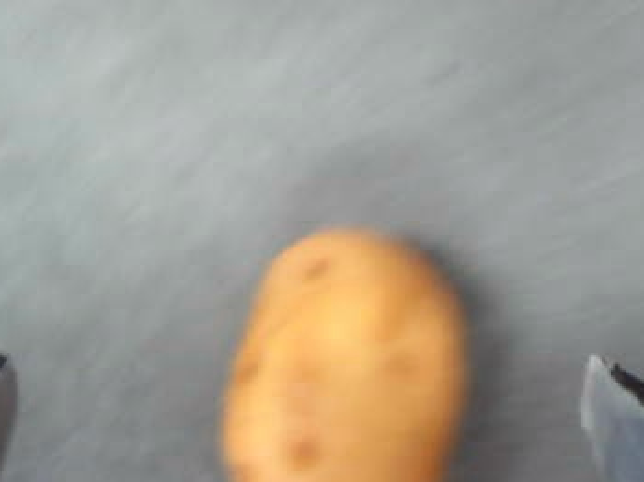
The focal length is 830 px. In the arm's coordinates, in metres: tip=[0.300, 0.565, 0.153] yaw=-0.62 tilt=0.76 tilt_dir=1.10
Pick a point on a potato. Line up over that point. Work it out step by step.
Potato: at (348, 403)
Spot straight below the gripper: (352, 434)
Offset right in the picture ≈ 0.000 m
Offset up in the picture ≈ 0.007 m
Picture right, in the arm's axes = (cos(yaw), sin(yaw)) = (cos(-0.62), sin(-0.62)) = (0.814, -0.581)
Picture up, in the arm's axes = (-sin(yaw), cos(yaw)) = (0.581, 0.814)
Move = offset right × picture right + offset up × picture up = 0.000 × (0.814, -0.581) + 0.007 × (0.581, 0.814) = (0.004, 0.006) m
Target = tip + move = (0.300, 0.565) + (0.004, 0.006) = (0.304, 0.571) m
Length of the move = √(0.004² + 0.006²) = 0.007 m
Lined up to begin with (within 0.02 m)? 0.007 < 0.02, so yes
